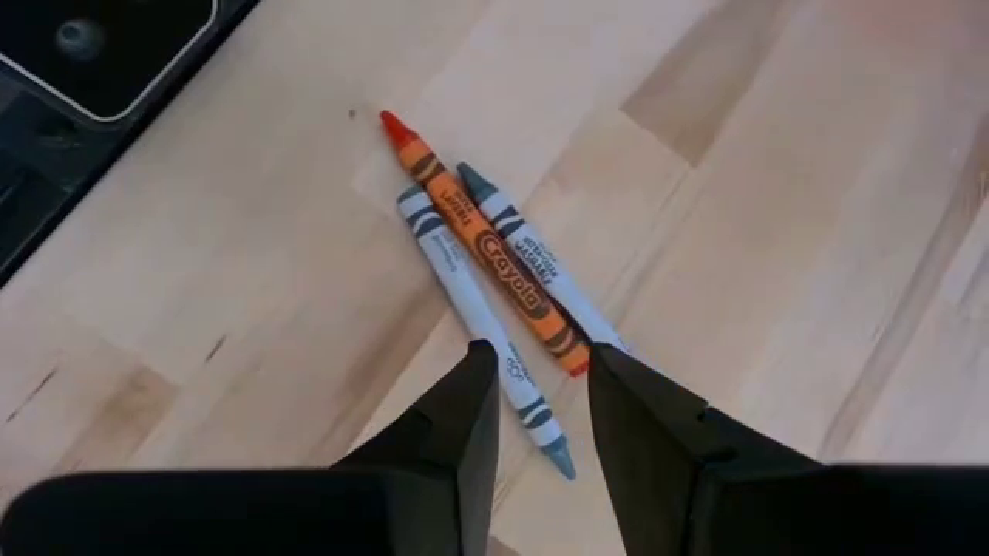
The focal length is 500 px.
Seen from the wrist camera, the orange crayon at (482,261) is offset from the fingertips by 0.017 m to the left.
The along-axis distance from the fingertips to the orange crayon at (482,261) works out to 0.038 m.
